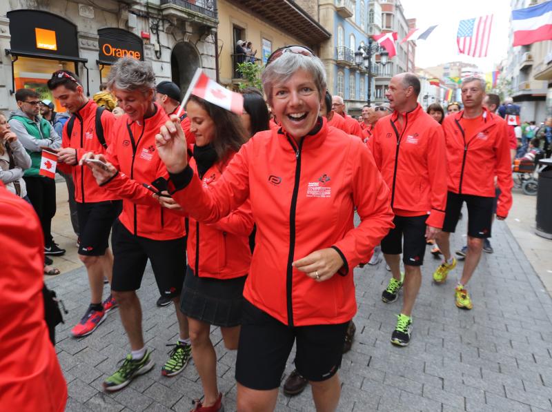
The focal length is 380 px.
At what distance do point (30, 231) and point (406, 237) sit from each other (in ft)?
10.6

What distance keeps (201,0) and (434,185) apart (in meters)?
15.3

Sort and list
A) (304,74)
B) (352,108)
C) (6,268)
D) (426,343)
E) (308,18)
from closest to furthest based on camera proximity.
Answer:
1. (6,268)
2. (304,74)
3. (426,343)
4. (308,18)
5. (352,108)

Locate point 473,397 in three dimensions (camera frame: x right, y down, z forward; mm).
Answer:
(1401, 1355, 2697)

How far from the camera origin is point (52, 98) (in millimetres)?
10953

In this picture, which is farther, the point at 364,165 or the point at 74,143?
the point at 74,143

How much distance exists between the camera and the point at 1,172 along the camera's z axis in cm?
409

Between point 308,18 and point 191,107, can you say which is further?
point 308,18

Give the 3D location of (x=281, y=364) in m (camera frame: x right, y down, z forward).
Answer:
(0.03, 0.79, 1.90)

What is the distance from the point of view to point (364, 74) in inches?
1551

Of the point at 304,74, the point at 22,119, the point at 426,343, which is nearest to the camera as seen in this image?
the point at 304,74

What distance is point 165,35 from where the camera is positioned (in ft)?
46.8

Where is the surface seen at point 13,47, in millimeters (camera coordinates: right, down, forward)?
(-6802, -4111, 9859)

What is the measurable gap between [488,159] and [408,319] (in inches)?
76.6

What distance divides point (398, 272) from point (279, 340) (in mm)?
2845

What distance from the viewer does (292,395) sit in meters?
2.75

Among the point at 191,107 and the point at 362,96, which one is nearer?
the point at 191,107

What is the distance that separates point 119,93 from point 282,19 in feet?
74.1

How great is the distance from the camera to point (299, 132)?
1.76m

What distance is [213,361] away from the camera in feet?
7.98

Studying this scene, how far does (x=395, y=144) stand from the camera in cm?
362

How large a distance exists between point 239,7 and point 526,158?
593 inches

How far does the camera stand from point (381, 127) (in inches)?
150
